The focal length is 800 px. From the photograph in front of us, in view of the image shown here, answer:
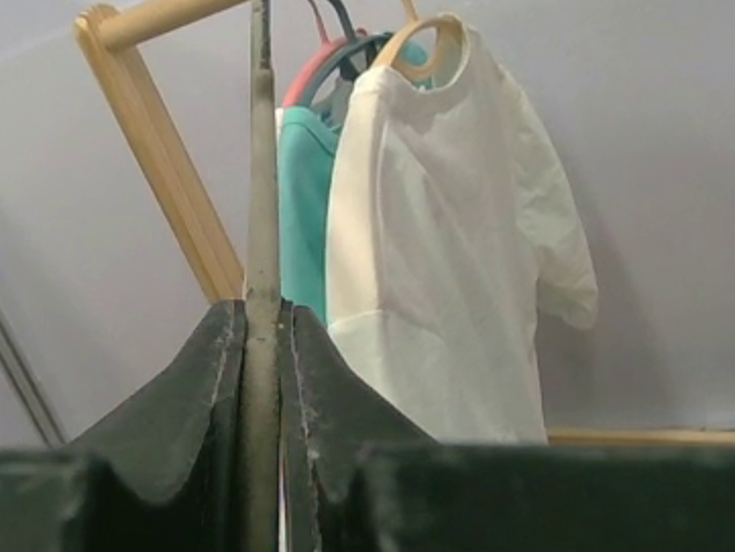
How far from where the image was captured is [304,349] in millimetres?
116

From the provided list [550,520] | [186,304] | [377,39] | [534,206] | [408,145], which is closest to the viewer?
[550,520]

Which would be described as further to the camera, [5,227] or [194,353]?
[5,227]

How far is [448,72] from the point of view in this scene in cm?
57.5

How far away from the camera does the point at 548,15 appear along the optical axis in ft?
2.36

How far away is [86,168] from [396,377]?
70.5 centimetres

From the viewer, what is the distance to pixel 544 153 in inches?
27.90

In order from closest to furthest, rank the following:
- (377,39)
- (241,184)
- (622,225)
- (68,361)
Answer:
(377,39), (622,225), (241,184), (68,361)

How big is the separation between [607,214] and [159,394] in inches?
29.36

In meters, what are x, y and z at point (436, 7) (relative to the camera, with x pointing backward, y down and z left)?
(-0.745, -0.251, -0.064)

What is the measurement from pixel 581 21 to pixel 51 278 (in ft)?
2.45

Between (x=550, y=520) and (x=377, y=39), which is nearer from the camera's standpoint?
(x=550, y=520)

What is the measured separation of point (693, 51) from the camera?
0.70m

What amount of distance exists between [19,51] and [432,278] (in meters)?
0.71

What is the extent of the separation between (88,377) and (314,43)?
615mm

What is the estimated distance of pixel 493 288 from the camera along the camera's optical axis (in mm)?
508

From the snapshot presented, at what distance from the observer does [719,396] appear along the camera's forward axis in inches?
33.53

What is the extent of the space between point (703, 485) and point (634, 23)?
73.9 cm

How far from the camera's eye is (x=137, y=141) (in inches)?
25.91

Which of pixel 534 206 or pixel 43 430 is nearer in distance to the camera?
pixel 534 206

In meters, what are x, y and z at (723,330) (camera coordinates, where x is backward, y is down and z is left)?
(-0.816, 0.052, -0.340)

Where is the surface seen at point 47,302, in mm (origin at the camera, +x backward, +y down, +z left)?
(-1085, 38, 449)

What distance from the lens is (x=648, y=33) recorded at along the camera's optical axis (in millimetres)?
706
